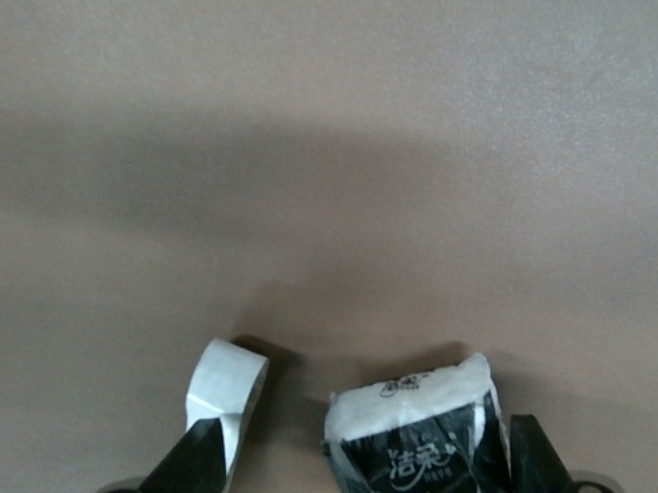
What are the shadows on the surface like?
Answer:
Mostly soft and blurry, darker beside the objects
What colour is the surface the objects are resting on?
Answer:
Greyish brown
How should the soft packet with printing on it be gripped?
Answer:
Close the gripper gently around its sides so that the soft packet isn't crushed or torn.
Is the black wrapper located at column 415, row 474 located at the right of the gripper, in this picture?
Answer:
yes
distance camera the black wrapper located at column 415, row 474
Report lengths in cm.
Answer:
13.6
